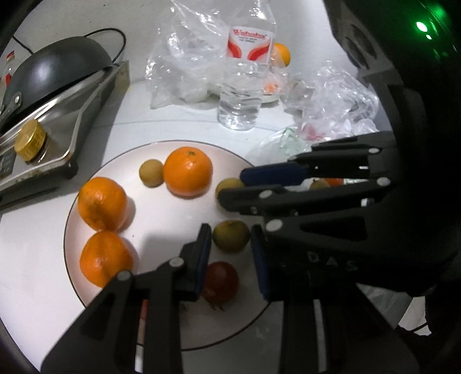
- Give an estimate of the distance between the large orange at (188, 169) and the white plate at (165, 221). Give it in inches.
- About 1.9 inches.
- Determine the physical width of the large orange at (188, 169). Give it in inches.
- About 1.6 inches.
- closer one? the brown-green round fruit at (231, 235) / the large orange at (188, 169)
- The brown-green round fruit.
